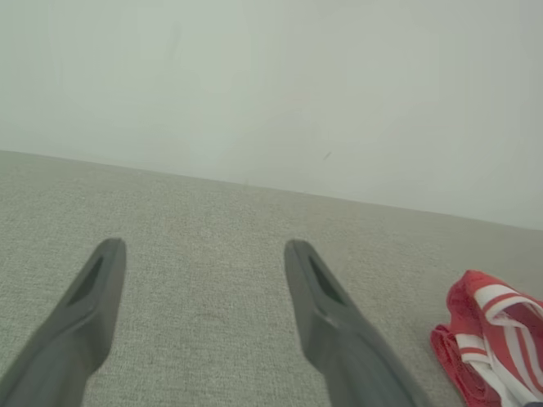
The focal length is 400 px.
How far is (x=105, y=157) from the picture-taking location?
602 millimetres

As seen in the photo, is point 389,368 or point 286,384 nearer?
point 389,368

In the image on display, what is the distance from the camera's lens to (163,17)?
542 millimetres

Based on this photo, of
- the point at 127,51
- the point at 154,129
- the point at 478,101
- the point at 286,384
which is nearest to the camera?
the point at 286,384

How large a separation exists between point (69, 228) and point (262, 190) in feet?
0.744

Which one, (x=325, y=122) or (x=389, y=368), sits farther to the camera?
(x=325, y=122)

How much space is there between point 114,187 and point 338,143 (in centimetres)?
40.2

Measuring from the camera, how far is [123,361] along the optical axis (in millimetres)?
201

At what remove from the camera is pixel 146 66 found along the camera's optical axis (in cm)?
56.3

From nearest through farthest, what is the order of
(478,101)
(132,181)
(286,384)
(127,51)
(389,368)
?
(389,368), (286,384), (132,181), (127,51), (478,101)

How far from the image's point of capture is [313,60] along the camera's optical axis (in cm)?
61.2

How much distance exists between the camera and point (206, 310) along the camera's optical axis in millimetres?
250

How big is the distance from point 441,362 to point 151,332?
185 millimetres

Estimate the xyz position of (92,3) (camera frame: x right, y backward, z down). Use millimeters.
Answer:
(-236, -514, -270)

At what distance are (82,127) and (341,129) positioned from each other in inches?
15.86

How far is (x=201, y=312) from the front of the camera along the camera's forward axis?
0.248 m

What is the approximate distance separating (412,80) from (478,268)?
35.2cm

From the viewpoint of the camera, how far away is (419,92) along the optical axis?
668mm

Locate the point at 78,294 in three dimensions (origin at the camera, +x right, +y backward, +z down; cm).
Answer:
(-4.2, -8.1, 2.0)

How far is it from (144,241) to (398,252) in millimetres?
235

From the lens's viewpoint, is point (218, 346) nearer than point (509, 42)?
Yes

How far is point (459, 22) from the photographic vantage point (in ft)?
2.080

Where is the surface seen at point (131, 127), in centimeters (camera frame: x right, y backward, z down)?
(-21.4, -59.3, -11.9)
